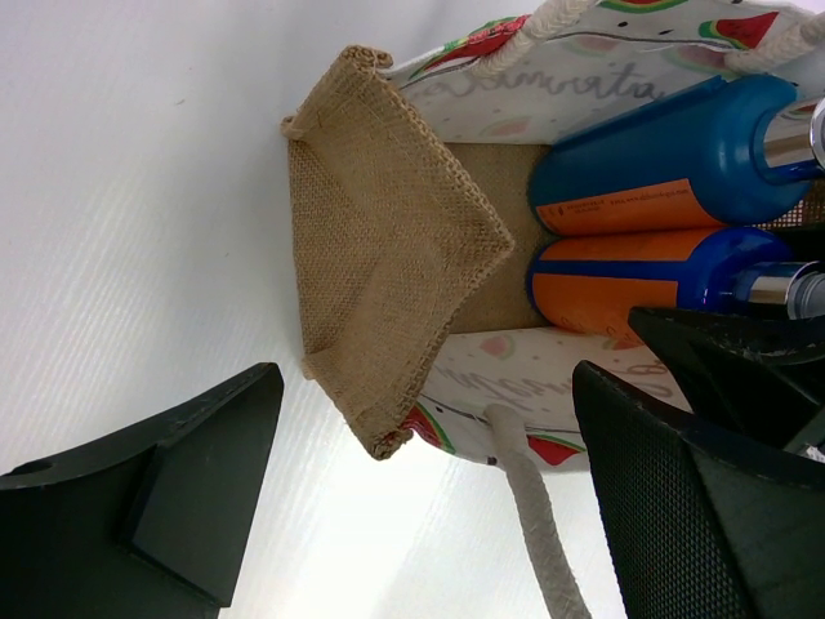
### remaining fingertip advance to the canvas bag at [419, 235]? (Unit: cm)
6.3 centimeters.

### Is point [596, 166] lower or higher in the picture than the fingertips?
Higher.

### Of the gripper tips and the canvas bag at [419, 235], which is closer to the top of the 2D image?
The canvas bag at [419, 235].

